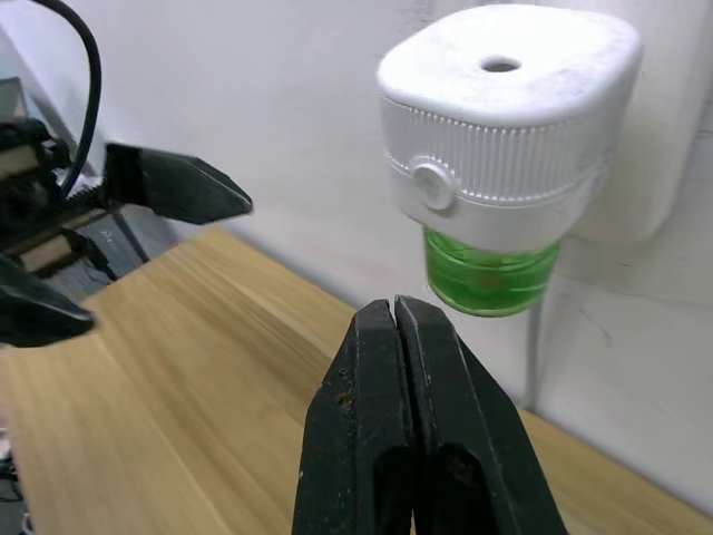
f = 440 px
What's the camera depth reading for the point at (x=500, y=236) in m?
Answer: 0.115
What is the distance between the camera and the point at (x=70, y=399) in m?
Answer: 0.373
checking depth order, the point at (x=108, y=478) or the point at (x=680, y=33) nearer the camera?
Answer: point at (x=680, y=33)
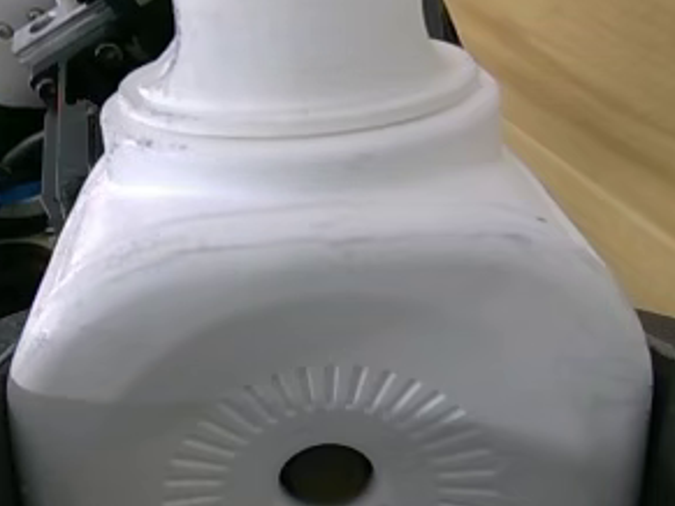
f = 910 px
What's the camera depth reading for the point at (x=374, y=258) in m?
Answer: 0.071
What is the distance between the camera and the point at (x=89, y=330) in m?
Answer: 0.071
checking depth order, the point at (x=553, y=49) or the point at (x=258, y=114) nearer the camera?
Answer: point at (x=258, y=114)
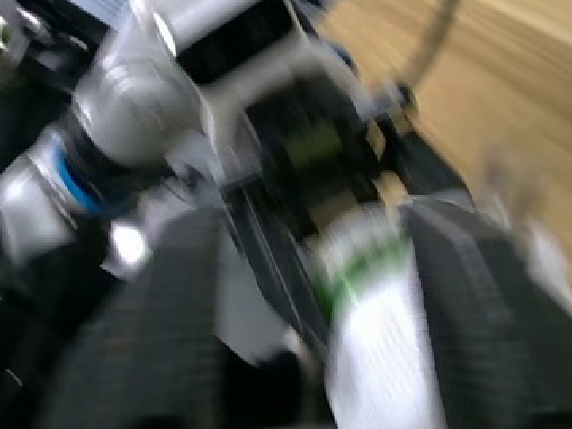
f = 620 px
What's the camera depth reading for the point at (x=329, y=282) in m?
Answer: 0.162
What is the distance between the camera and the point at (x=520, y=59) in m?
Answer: 0.409
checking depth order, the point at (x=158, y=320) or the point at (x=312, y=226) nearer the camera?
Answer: point at (x=158, y=320)
